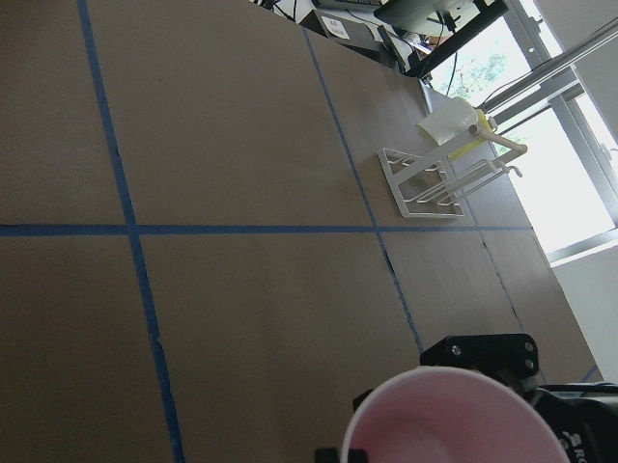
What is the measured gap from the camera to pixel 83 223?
1.237 feet

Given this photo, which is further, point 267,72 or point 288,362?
point 267,72

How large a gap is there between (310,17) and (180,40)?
49.0 cm

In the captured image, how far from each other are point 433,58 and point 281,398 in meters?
1.034

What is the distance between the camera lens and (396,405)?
0.222 metres

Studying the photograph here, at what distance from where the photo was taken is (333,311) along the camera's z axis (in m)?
0.550

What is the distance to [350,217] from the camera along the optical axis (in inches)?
26.00

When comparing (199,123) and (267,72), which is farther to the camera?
(267,72)

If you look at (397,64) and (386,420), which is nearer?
(386,420)

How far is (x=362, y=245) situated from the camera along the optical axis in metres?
0.652

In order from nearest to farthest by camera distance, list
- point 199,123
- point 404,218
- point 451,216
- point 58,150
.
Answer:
point 58,150, point 199,123, point 404,218, point 451,216

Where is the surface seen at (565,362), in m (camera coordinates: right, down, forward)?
(0.588, 0.295, 1.029)

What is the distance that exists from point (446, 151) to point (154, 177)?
0.469 meters

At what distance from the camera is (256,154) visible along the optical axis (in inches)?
22.48

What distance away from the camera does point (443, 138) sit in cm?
73.7

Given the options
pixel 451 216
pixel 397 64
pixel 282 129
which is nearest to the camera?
pixel 282 129

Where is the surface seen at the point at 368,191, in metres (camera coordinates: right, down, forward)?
(0.096, -0.069, 0.729)

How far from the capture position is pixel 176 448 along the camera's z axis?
35.4 cm

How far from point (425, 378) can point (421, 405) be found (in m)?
0.022

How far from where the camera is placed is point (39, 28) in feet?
1.393

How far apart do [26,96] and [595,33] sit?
1319 mm

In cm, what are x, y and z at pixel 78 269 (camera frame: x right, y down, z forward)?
(-18.4, 2.8, 35.9)

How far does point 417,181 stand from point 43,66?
25.55 inches
